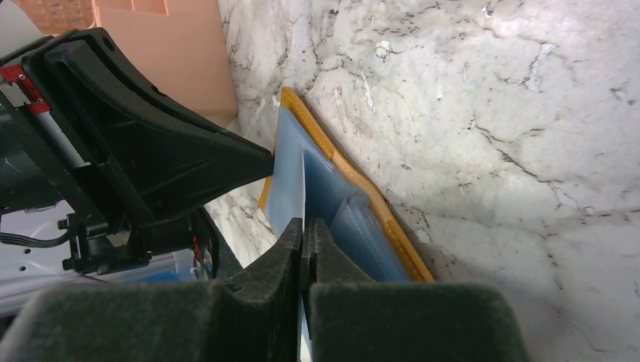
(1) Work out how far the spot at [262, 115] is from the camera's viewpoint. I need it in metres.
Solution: approx. 0.231 m
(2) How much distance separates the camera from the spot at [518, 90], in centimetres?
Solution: approx. 8.8 cm
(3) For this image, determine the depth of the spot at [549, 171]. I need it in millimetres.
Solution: approx. 84 mm
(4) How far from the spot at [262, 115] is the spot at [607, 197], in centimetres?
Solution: approx. 19.7 cm
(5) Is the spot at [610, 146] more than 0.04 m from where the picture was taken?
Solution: yes
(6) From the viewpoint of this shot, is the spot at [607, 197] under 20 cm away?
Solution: yes
